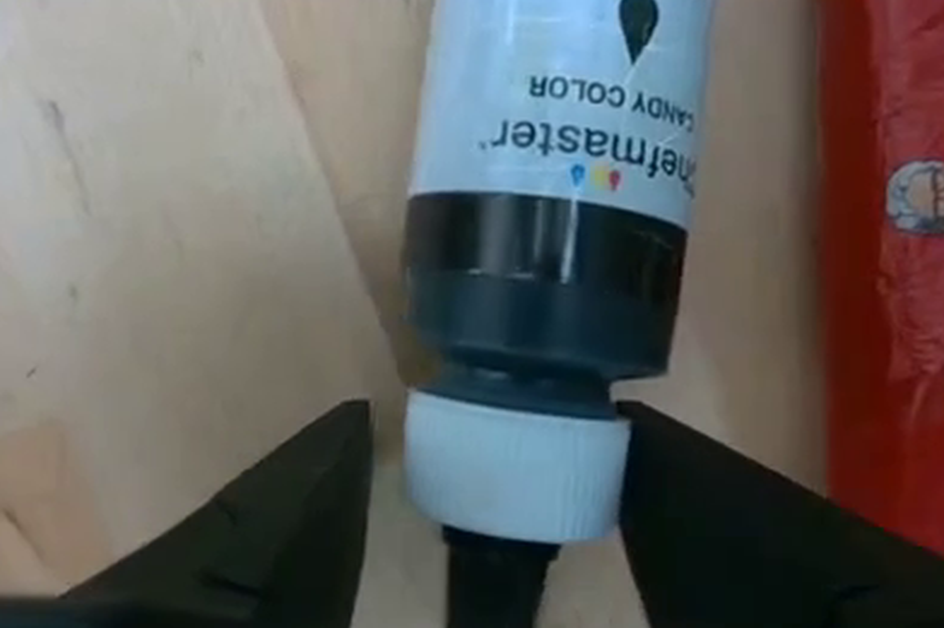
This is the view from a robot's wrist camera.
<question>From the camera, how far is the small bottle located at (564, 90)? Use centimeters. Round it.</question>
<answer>Roughly 8 cm from the viewpoint.</answer>
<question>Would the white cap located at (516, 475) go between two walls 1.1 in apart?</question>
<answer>yes</answer>
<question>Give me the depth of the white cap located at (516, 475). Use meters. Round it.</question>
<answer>The camera is 0.09 m from the white cap located at (516, 475).</answer>
